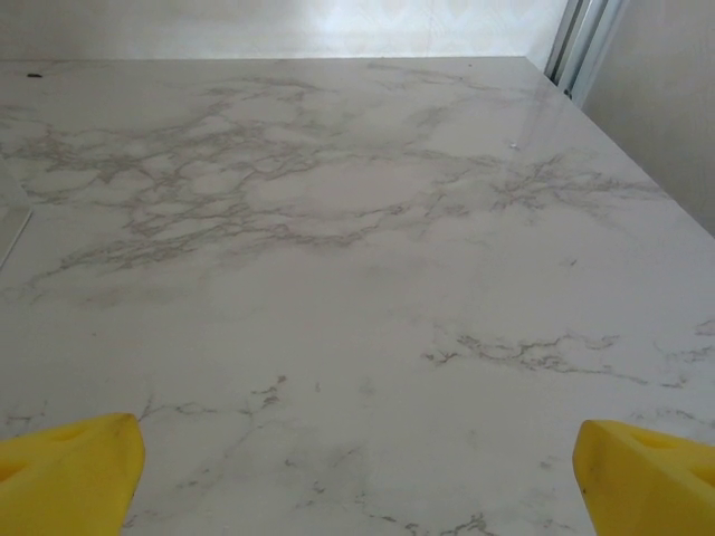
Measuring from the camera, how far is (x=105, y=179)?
27.6 centimetres

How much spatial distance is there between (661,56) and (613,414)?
0.33 m

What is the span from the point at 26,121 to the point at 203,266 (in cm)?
21.3

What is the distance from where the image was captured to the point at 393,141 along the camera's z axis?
32.7 centimetres

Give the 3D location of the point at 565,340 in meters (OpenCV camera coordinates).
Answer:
(0.100, 0.033, 0.210)

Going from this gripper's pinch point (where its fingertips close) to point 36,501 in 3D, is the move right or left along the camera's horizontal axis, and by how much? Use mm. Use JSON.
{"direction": "left", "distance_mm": 48}

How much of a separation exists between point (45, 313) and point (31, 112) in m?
0.21

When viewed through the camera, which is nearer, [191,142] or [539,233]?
[539,233]

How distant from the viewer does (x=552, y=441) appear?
0.576ft

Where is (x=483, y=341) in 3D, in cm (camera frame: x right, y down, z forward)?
(6.0, 3.3, 20.8)

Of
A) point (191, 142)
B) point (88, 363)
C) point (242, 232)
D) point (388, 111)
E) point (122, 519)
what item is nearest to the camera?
point (122, 519)

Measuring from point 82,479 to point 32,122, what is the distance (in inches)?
13.41

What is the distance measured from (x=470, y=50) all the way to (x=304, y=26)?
170mm

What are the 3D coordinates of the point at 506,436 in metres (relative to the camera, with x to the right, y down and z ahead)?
(0.060, 0.066, 0.176)

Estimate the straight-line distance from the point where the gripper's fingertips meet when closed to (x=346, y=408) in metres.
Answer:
0.09

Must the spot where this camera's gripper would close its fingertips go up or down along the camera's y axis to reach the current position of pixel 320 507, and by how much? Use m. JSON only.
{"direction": "down", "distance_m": 0.047}

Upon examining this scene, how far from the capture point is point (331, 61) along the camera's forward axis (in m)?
0.42

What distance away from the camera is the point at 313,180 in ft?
0.94

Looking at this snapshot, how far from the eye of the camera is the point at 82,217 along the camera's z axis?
251 millimetres

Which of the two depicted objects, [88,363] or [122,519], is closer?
[122,519]

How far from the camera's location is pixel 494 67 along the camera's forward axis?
1.420 ft

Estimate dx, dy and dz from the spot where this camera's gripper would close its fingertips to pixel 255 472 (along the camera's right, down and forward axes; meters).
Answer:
(-0.038, 0.038, 0.068)

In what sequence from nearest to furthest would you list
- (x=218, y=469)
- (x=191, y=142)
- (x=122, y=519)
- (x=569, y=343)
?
1. (x=122, y=519)
2. (x=218, y=469)
3. (x=569, y=343)
4. (x=191, y=142)

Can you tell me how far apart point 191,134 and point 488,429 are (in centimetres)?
27.7

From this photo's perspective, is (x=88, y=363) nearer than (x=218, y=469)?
No

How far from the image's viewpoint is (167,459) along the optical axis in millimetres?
163

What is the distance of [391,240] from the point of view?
0.827 feet
